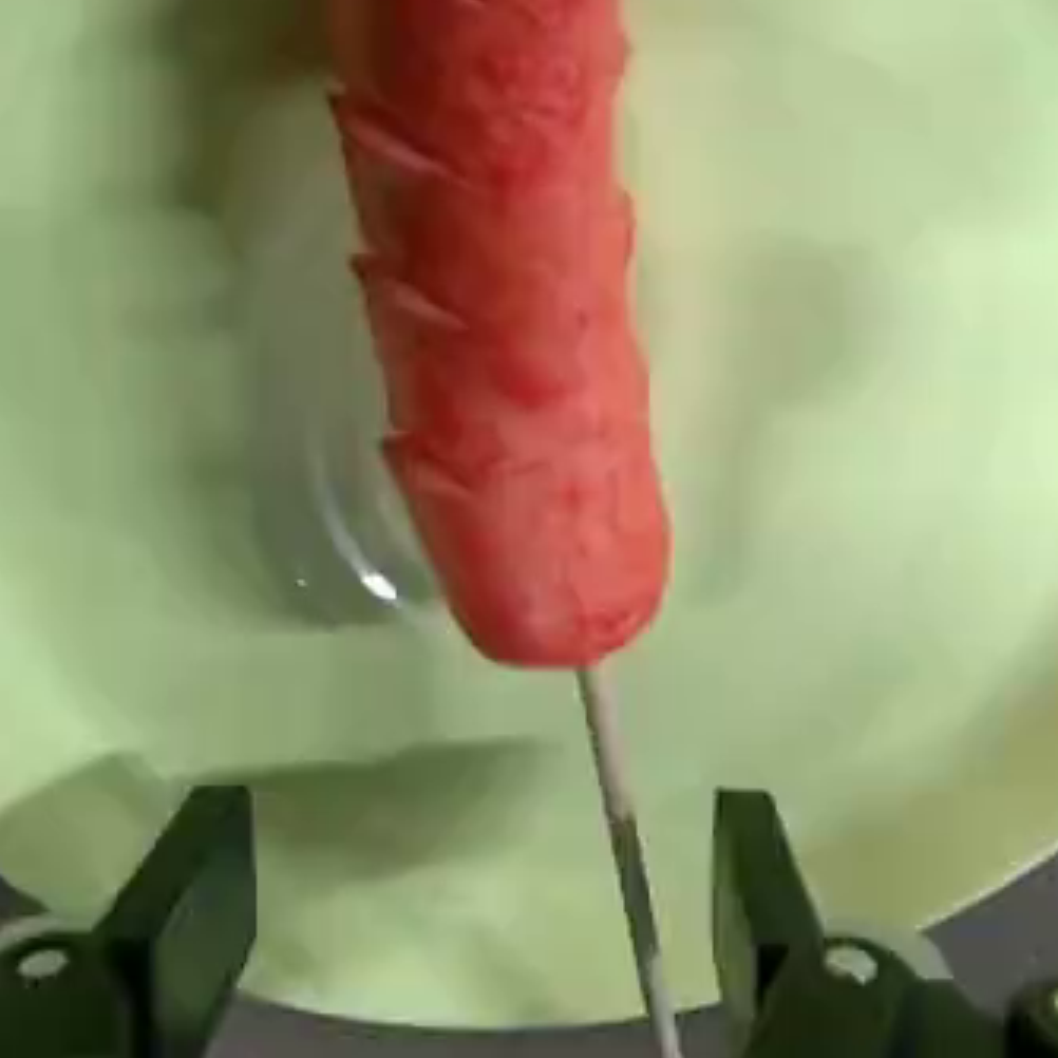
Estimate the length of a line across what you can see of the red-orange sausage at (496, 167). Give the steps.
Actual span ~ 2.4 cm
Endpoints: (351, 174), (614, 162)
Apparent span = sqrt((614 - 351)**2 + (174 - 162)**2) = 263 px
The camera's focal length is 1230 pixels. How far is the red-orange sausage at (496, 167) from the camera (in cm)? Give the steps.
Distance from the camera = focal length * actual span / apparent span = 1230 * 2.4 / 263 = 11.2 cm
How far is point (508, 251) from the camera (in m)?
0.110
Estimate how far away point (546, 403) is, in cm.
11.7
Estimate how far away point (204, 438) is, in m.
0.146
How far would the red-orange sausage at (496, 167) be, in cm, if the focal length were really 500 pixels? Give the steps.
Distance from the camera = focal length * actual span / apparent span = 500 * 2.4 / 263 = 4.6 cm
